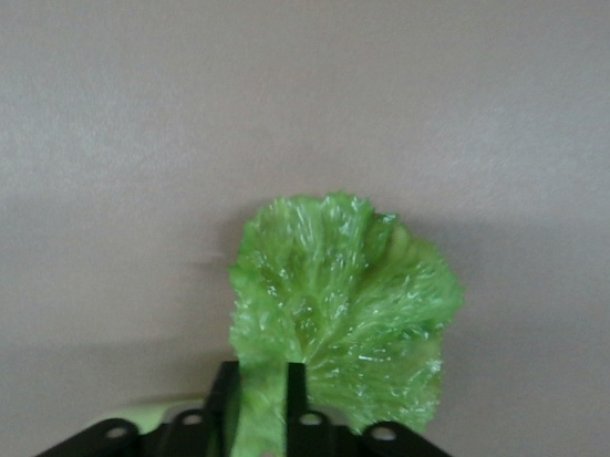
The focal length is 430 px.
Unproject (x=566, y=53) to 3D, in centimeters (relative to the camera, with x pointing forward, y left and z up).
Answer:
(20.8, -12.3, 8.2)

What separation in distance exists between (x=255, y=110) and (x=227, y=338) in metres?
0.105

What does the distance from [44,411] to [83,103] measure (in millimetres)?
140

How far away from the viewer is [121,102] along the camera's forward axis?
0.183 metres

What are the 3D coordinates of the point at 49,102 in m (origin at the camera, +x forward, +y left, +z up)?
(0.179, 0.109, 0.054)

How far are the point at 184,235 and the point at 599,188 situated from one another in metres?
0.202

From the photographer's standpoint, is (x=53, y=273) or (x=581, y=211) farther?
(x=581, y=211)

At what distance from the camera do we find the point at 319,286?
0.179 metres

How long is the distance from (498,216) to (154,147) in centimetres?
16.4

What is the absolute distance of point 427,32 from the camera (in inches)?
7.82

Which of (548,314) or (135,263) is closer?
(135,263)

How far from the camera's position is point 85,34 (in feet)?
0.589

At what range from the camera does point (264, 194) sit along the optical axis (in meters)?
0.195

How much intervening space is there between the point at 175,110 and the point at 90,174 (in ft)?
0.153

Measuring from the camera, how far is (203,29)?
7.31 inches

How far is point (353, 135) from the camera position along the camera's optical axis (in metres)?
0.198

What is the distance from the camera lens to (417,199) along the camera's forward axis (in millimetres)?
205

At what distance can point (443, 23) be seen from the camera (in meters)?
0.199

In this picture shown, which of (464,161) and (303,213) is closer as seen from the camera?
(303,213)

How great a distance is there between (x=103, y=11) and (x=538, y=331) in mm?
252

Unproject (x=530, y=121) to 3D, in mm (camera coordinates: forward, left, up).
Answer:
(209, -107, 51)
